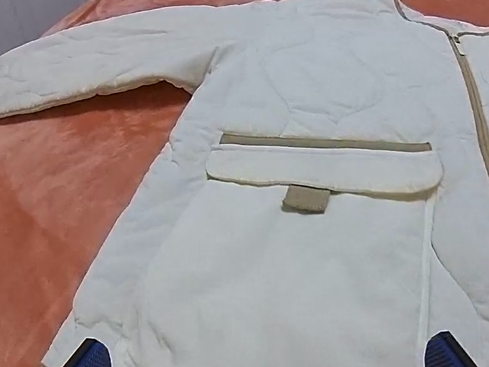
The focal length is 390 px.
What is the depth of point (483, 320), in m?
0.192
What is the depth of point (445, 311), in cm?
19.6
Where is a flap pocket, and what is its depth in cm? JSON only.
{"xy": [375, 168], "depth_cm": 25.9}
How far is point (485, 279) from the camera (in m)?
0.206
